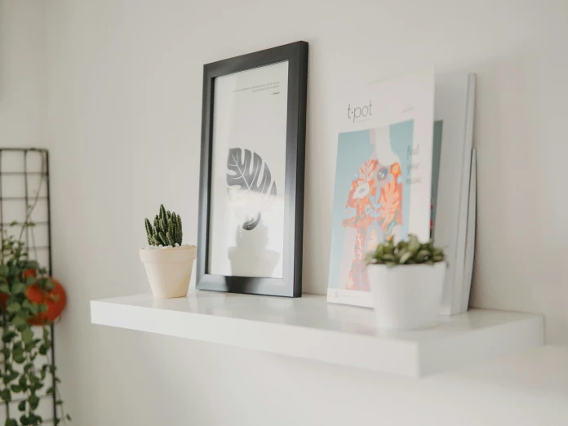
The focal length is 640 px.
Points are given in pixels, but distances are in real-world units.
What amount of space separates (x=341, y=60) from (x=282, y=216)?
0.99 ft

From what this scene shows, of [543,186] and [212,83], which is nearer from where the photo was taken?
[543,186]

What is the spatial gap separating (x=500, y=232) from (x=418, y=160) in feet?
0.53

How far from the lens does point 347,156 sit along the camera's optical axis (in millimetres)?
1034

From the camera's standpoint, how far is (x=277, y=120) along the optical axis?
1.20 m

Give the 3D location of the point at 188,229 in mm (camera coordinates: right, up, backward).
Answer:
(-216, -38, -1444)

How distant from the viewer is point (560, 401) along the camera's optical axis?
85cm

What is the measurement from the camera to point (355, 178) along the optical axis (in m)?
1.01

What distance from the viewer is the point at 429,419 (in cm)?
100

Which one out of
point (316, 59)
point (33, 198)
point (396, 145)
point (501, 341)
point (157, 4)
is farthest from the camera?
point (33, 198)

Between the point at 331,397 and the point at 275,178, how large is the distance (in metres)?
0.41

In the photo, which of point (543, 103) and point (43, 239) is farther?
point (43, 239)

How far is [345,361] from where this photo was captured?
78 centimetres

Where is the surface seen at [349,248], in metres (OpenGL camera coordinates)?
(0.10, -0.06, -1.01)

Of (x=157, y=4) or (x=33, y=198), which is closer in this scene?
(x=157, y=4)

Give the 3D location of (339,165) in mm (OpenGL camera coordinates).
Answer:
(91, 78, -1046)

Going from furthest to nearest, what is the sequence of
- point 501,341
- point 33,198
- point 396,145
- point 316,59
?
point 33,198
point 316,59
point 396,145
point 501,341

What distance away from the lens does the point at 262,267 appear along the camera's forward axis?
1202 mm

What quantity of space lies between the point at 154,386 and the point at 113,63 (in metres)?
0.83

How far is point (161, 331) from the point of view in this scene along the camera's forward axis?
1.05 meters

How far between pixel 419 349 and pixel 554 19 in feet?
1.60

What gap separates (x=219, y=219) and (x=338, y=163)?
35cm

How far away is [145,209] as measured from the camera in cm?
157
